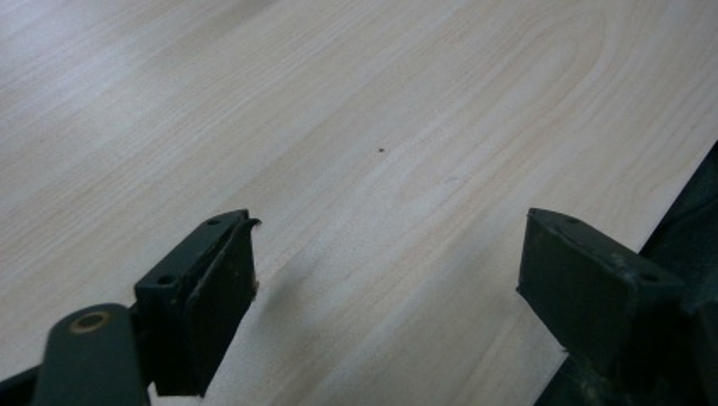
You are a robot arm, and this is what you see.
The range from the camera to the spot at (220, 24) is 17.0 centimeters.
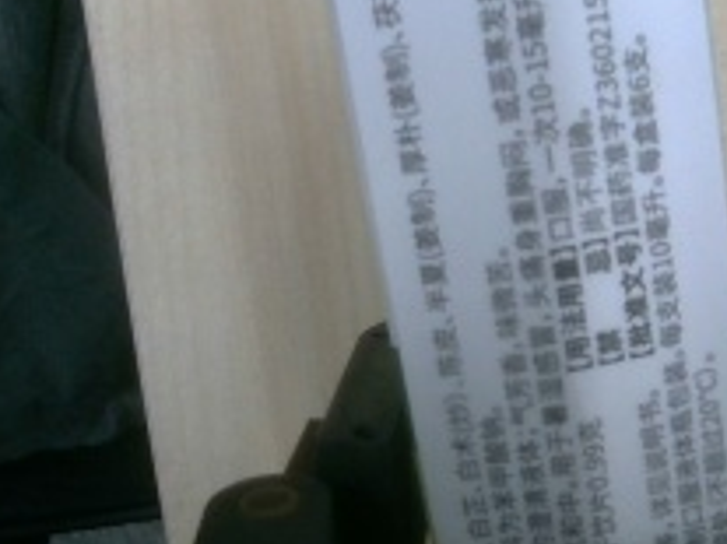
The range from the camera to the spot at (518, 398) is 6.5 centimeters.
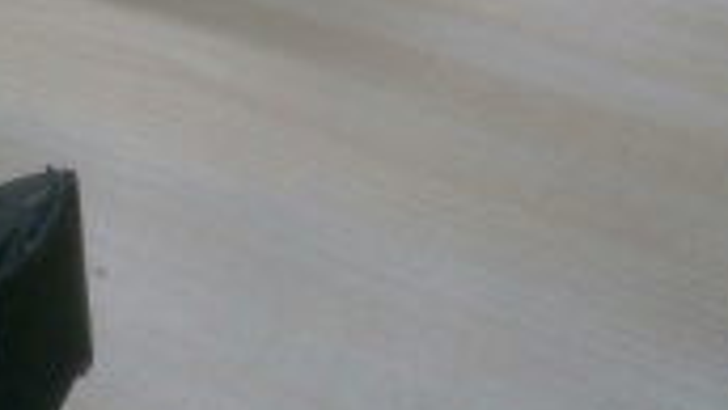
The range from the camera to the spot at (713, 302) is 15.6 centimeters.
